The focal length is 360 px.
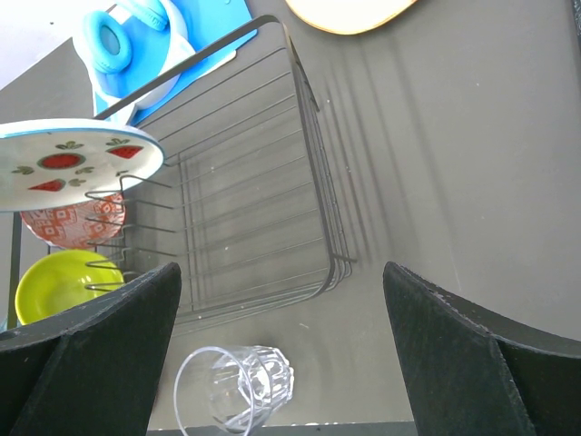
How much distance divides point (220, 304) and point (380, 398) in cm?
19.9

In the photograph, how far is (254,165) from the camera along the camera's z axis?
42.6 cm

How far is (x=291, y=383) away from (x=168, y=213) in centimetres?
27.0

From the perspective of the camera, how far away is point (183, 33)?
500 mm

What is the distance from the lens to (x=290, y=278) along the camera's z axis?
1.235 feet

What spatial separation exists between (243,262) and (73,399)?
33.3 cm

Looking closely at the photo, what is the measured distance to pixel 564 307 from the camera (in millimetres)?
268

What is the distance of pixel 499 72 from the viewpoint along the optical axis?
32.0cm

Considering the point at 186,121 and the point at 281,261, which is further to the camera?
the point at 186,121

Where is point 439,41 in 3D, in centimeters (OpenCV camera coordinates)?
(14.9, -17.9, 35.1)

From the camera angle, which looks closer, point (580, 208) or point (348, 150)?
point (580, 208)

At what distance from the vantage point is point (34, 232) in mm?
428

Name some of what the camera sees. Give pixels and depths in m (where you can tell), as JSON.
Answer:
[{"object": "small patterned bowl", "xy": [68, 227], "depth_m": 0.456}, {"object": "lime-green bowl", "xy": [59, 286], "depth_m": 0.420}, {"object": "glass", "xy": [231, 390]}]

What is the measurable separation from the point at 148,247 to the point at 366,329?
1.016ft

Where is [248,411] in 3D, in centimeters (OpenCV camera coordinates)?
(-4.1, 18.3, 34.0)

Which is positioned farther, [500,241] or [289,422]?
[289,422]

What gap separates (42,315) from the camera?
39.4 cm

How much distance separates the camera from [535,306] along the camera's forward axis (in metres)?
0.276
